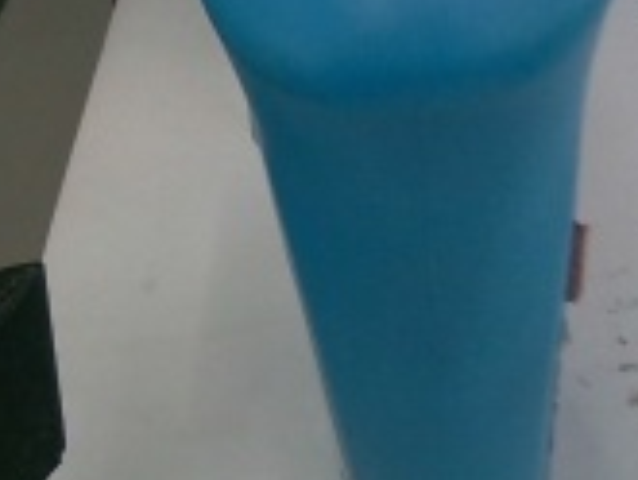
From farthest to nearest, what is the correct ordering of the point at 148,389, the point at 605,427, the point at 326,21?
1. the point at 148,389
2. the point at 605,427
3. the point at 326,21

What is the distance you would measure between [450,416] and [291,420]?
10.8cm

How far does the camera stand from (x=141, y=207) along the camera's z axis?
0.998 feet

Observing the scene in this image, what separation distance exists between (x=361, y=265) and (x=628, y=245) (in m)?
0.176

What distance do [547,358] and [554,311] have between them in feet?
0.036

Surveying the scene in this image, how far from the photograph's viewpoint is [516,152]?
9.7 centimetres

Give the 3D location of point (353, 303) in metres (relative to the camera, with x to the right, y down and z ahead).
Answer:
(0.005, 0.009, 0.118)

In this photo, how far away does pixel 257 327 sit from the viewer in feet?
0.854

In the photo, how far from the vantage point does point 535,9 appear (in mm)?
85

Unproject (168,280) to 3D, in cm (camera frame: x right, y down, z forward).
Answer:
(-4.9, 1.3, 27.9)

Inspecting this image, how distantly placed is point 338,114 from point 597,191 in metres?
0.207

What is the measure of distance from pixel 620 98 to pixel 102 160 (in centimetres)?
19.6

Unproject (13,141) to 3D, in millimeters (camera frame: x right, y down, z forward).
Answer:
(-487, -158, 1382)

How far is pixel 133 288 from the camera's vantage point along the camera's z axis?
0.278 m

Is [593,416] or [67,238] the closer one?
[593,416]

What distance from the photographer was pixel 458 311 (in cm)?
11.6

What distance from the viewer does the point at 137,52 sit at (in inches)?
14.57

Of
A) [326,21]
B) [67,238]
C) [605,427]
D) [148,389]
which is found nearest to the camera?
[326,21]

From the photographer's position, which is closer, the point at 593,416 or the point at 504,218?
the point at 504,218

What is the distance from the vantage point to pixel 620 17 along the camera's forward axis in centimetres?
34.0

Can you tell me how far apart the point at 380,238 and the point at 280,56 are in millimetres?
28

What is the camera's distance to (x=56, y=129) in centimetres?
138.7

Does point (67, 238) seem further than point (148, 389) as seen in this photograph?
Yes
